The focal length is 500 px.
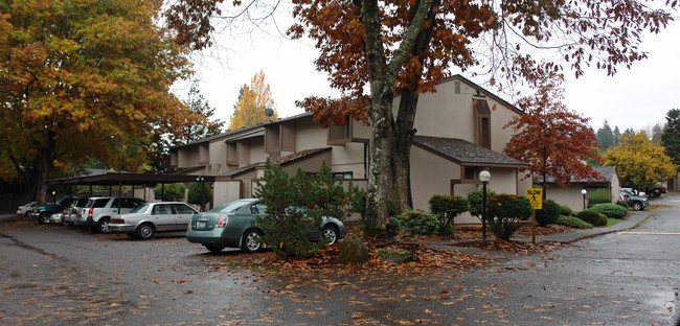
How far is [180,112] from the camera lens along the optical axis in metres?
29.2

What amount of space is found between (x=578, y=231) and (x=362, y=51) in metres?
12.8

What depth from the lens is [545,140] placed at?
2891 centimetres

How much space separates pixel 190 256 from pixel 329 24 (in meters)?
8.94

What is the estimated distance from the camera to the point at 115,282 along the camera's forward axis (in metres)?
9.37

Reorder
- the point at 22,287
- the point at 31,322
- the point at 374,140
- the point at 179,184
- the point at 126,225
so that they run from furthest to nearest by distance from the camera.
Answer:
the point at 179,184
the point at 126,225
the point at 374,140
the point at 22,287
the point at 31,322

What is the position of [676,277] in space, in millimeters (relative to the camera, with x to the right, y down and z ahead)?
(6616, 2253, 9852)

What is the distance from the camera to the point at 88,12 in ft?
88.6

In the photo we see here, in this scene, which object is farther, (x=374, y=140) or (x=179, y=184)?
(x=179, y=184)

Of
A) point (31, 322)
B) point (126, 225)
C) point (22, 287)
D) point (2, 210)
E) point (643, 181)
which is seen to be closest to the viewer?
point (31, 322)

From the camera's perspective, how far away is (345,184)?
23672mm

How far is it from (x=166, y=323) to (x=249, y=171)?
22.3 m

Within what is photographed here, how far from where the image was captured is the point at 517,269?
1109 centimetres

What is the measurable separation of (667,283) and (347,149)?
672 inches

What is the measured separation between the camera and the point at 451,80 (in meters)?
26.9

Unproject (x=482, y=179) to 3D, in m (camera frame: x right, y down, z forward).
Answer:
(4.95, 0.56, 17.36)

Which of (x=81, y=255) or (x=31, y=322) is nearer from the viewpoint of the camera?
(x=31, y=322)

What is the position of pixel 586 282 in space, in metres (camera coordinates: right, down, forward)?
(4.52, 2.20, 9.19)

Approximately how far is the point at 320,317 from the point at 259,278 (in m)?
3.51

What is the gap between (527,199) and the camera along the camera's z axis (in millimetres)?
17016

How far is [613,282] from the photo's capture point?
361 inches

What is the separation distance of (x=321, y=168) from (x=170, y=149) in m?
37.4

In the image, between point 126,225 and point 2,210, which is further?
point 2,210
